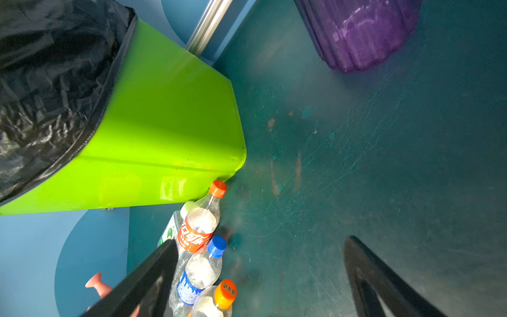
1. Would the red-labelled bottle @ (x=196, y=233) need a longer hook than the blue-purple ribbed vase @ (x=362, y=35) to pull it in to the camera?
yes
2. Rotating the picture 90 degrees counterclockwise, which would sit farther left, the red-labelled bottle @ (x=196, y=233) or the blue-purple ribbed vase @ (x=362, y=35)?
the blue-purple ribbed vase
